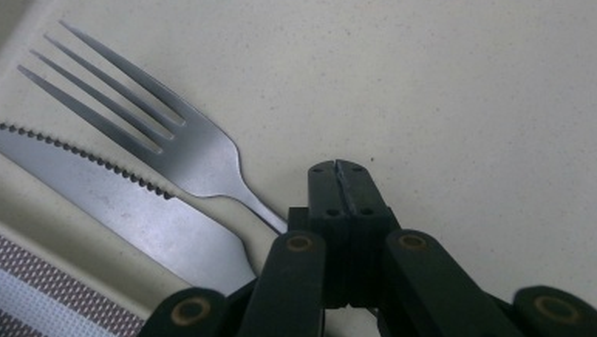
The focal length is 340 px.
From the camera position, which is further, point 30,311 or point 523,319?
point 30,311

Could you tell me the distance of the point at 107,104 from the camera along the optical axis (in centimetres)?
11.8

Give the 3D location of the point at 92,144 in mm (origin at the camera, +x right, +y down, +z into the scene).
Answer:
(-71, -8, 117)

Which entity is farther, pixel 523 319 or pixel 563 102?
pixel 563 102

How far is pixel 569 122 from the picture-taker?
11.7 centimetres

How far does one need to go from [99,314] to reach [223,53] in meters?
0.10

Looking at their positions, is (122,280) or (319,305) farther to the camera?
(122,280)

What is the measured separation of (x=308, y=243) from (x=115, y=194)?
8.2cm

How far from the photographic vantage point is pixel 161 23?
4.71 inches

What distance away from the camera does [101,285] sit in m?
0.11

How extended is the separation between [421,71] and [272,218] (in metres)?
0.07

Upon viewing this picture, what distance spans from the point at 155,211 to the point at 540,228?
0.439 feet

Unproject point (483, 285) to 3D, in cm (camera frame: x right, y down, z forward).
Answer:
(6.4, 4.0, 11.4)

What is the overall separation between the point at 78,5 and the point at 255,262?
11.0 centimetres

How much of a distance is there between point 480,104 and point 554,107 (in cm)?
2.7

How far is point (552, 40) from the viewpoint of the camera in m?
0.12

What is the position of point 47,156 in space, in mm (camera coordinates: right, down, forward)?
(-86, -4, 116)

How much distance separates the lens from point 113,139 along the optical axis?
0.12 metres

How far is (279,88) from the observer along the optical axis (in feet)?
0.39

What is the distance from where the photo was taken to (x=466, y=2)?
120 mm

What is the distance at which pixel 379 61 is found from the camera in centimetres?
11.8
